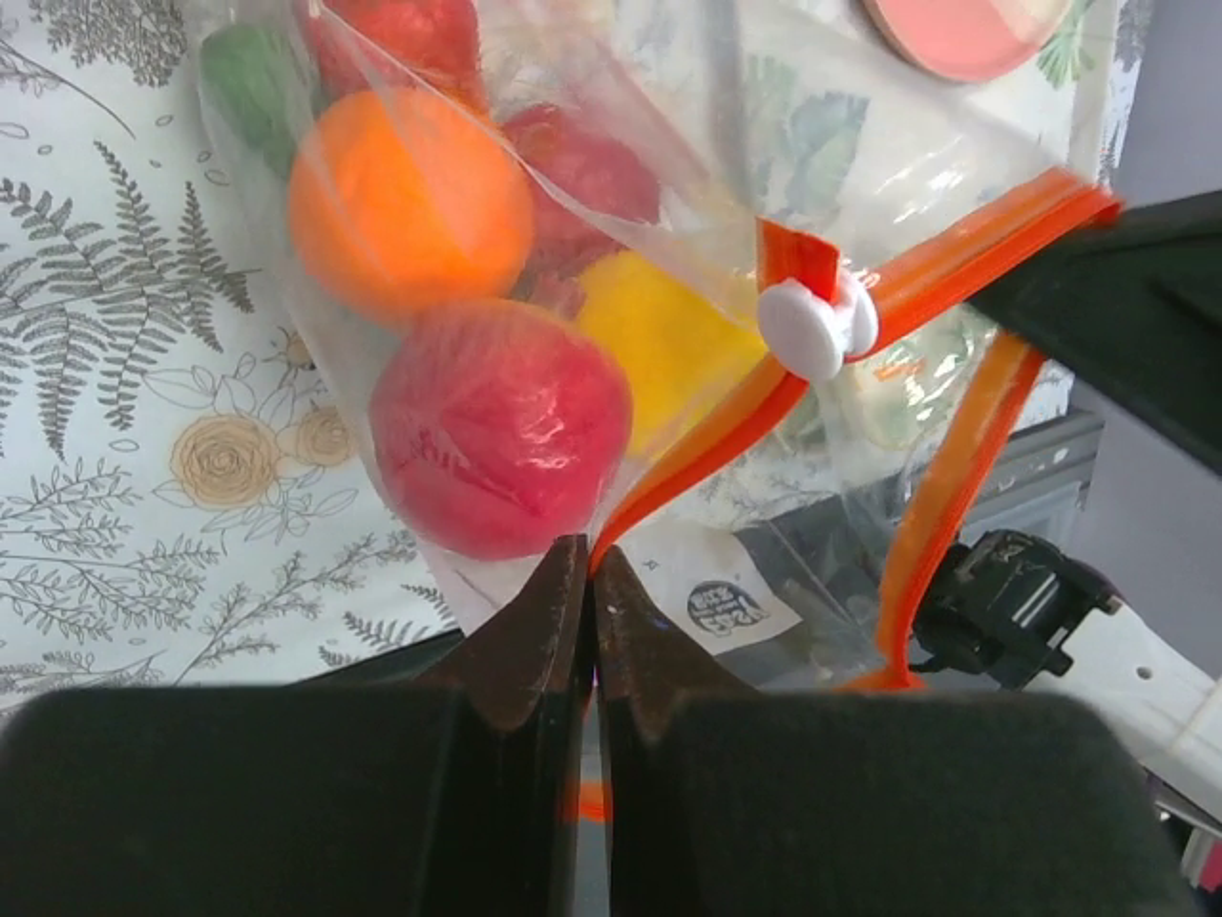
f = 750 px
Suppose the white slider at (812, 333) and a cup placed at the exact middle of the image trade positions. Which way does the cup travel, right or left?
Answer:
right
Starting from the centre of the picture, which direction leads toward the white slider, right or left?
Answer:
right
